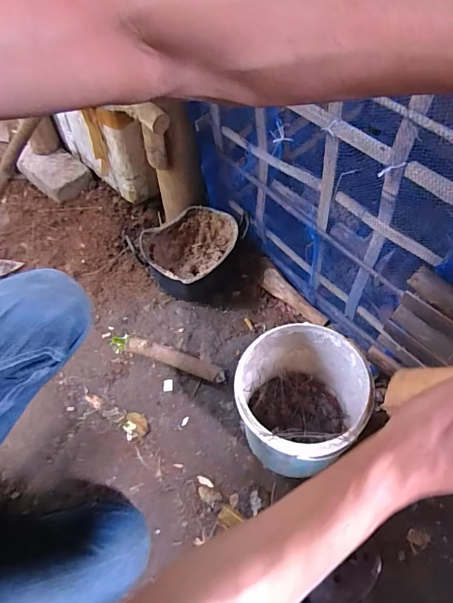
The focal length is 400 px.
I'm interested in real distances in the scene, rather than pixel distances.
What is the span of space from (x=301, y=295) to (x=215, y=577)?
62.0 cm

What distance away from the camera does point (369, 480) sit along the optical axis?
0.213m

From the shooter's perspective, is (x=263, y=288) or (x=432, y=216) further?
(x=263, y=288)

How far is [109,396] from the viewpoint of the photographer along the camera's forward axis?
739 millimetres

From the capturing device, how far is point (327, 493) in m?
0.231

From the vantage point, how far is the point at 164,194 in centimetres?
87.4

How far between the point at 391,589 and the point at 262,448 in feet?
0.901

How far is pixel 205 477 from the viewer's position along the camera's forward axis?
25.89 inches

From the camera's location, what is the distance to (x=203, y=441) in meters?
0.682

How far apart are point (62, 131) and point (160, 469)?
0.833 m

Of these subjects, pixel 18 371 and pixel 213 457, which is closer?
pixel 18 371

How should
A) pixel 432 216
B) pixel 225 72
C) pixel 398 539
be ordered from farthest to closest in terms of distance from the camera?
1. pixel 398 539
2. pixel 432 216
3. pixel 225 72

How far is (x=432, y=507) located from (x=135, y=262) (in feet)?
2.417

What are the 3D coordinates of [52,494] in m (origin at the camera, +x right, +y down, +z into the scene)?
(-0.269, 0.303, 0.649)

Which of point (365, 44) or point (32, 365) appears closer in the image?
point (365, 44)

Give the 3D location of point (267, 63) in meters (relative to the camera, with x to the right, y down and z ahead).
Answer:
(0.023, -0.126, 0.212)

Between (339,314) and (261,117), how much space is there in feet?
1.217

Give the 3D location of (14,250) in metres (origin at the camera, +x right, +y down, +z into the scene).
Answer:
(-0.467, -0.113, 0.939)

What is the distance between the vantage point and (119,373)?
760mm

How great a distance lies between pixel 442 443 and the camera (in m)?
0.193

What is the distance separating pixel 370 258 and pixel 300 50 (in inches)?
17.64

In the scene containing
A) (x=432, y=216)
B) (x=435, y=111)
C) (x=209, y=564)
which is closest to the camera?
(x=209, y=564)

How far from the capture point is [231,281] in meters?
0.858
